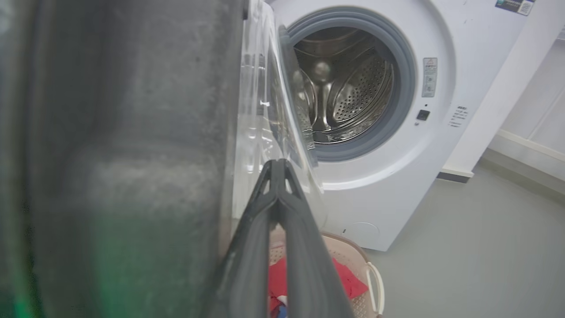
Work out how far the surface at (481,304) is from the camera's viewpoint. 62 centimetres.
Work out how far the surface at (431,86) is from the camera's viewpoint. 46 centimetres.
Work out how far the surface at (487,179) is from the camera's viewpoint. 127 centimetres.
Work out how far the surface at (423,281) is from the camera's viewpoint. 66 centimetres.
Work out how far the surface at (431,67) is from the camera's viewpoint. 44 centimetres.
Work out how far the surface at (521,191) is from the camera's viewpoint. 121 centimetres.
